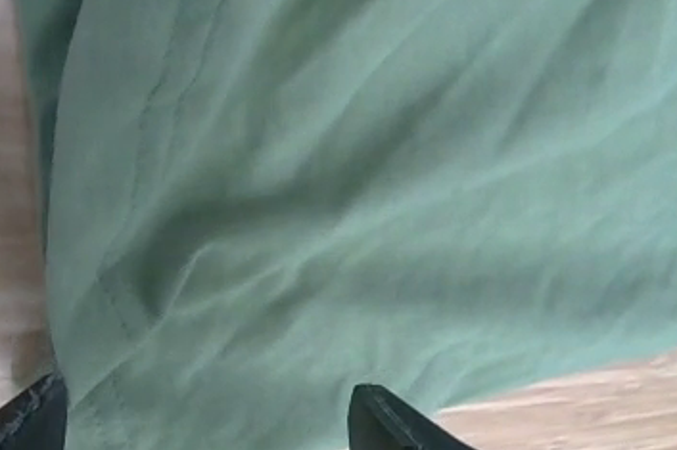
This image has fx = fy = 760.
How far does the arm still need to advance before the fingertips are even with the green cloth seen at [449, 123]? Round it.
Around 6 centimetres

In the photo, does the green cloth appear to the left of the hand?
Nope

